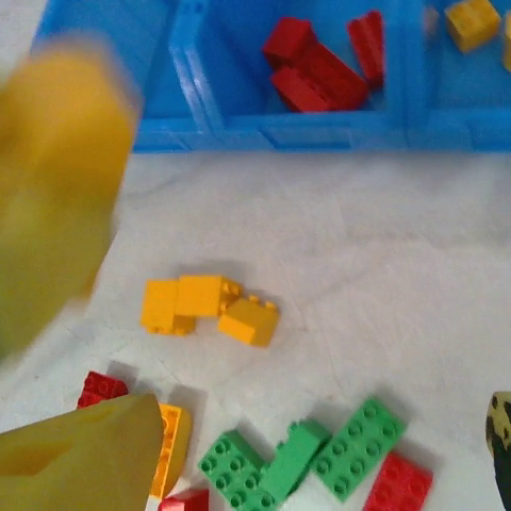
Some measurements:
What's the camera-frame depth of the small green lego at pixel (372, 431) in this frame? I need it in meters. 0.274 m.
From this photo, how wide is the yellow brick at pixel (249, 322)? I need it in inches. 1.5 in.
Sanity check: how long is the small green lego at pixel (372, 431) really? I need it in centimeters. 6.4 cm.
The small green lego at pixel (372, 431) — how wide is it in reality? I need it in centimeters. 3.0 cm.
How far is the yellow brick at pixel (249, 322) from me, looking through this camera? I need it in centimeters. 30.9 cm.
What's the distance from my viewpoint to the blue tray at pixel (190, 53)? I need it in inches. 11.5 in.
